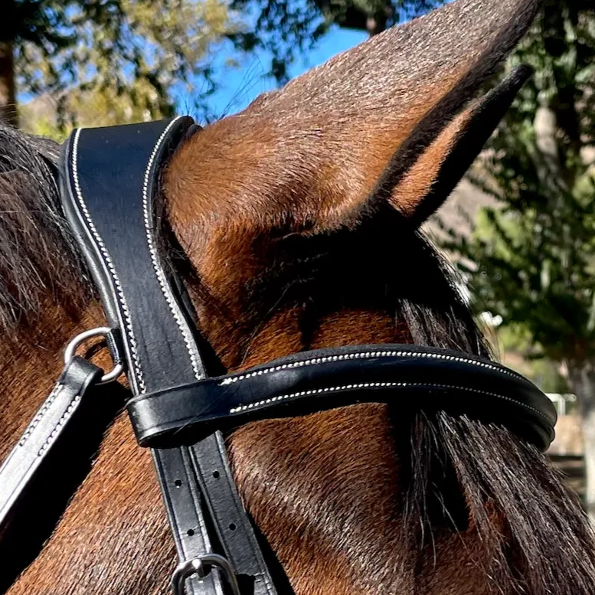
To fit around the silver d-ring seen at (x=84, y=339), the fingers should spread 2.4 cm.
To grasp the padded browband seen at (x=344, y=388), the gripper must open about 2.3 cm.
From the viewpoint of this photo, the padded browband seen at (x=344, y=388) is 60.9 cm away.
